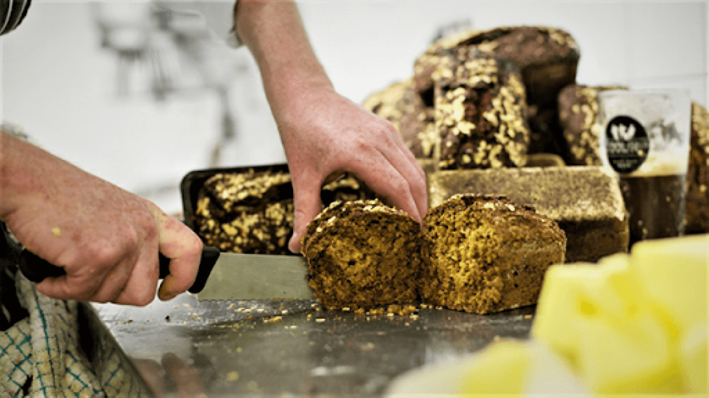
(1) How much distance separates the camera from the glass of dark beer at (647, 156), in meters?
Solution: 0.719 m
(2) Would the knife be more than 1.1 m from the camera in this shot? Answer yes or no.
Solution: No
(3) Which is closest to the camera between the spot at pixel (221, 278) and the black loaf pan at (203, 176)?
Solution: The spot at pixel (221, 278)
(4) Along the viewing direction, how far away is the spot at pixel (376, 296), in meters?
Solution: 0.564 m
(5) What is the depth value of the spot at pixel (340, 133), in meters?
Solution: 0.612 m
